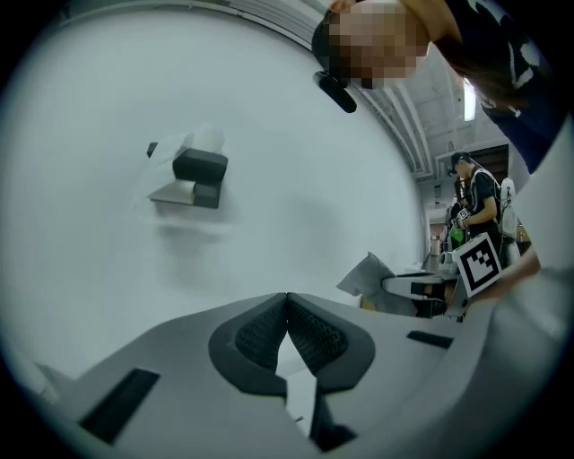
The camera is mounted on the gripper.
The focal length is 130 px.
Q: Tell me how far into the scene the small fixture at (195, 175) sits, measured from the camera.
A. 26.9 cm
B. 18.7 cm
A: A.
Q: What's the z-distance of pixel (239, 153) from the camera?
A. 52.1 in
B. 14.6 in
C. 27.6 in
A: B.
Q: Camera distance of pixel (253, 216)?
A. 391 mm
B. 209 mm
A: A.
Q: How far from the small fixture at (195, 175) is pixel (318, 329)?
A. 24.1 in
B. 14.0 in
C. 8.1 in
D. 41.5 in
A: B.
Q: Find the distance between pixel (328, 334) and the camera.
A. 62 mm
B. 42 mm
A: A.
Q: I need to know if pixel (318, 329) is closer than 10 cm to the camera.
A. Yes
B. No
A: A.
